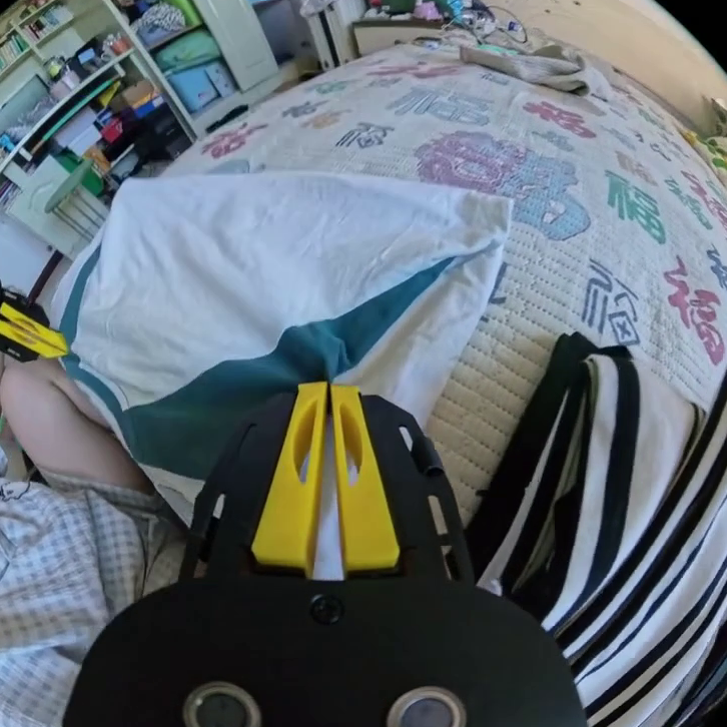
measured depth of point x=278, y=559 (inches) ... 2.0
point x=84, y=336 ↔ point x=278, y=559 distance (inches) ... 15.1
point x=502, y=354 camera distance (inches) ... 7.5
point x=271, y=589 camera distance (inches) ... 1.6
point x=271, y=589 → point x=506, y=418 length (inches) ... 7.0
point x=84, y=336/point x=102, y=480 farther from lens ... point x=102, y=480
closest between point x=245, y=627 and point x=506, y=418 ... point x=245, y=627
